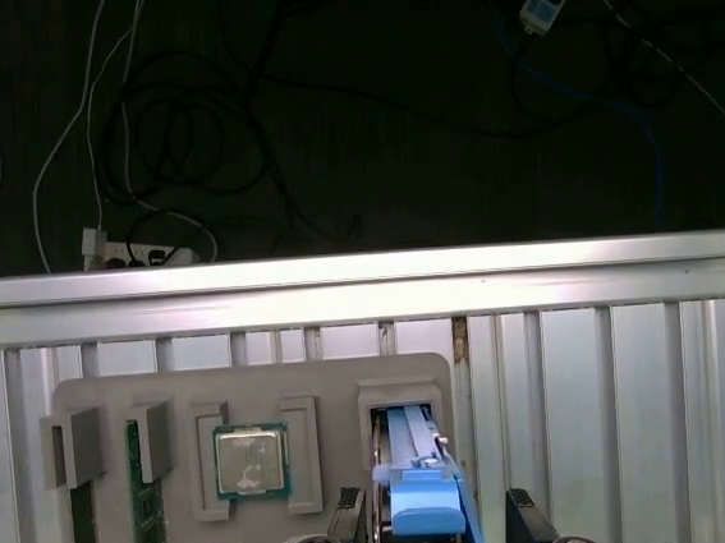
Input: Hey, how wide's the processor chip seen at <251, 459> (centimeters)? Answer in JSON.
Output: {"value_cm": 3}
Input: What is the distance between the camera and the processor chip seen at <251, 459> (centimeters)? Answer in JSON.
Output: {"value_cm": 25}
